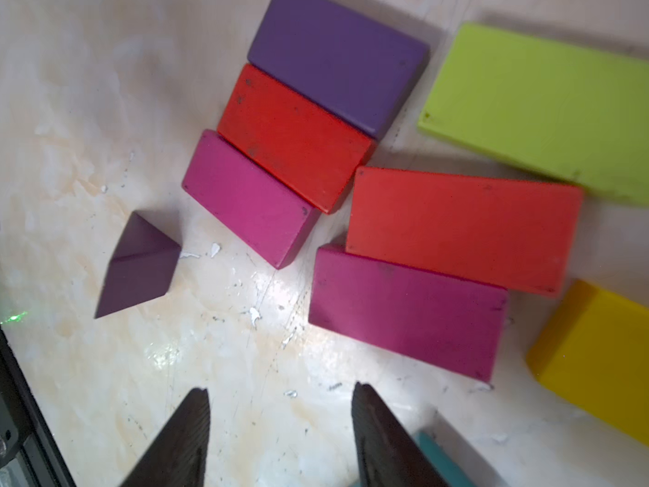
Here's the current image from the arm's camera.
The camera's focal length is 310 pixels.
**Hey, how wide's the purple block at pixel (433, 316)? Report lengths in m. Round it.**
0.03m, roughly.

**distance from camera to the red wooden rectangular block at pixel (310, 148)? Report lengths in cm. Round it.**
Roughly 12cm.

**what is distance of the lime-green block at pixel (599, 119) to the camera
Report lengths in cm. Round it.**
Its depth is about 8cm.

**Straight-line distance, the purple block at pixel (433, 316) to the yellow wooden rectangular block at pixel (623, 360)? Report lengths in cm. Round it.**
Around 5cm.

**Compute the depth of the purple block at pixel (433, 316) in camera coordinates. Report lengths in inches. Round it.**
It's about 4in away.

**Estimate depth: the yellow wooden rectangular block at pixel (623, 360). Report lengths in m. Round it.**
The yellow wooden rectangular block at pixel (623, 360) sits about 0.08m away.

